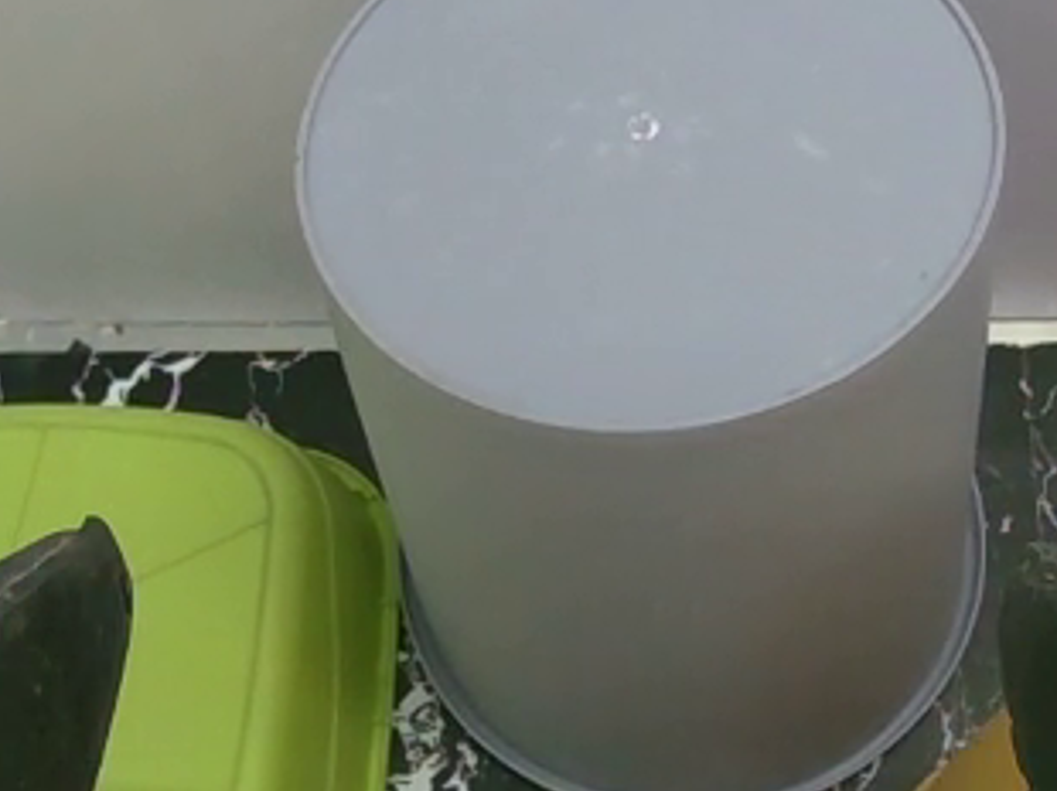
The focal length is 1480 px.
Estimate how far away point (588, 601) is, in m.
0.44
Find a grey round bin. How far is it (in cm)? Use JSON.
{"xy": [659, 121], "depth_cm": 40.3}
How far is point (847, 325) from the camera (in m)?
0.36
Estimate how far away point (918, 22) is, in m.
0.41
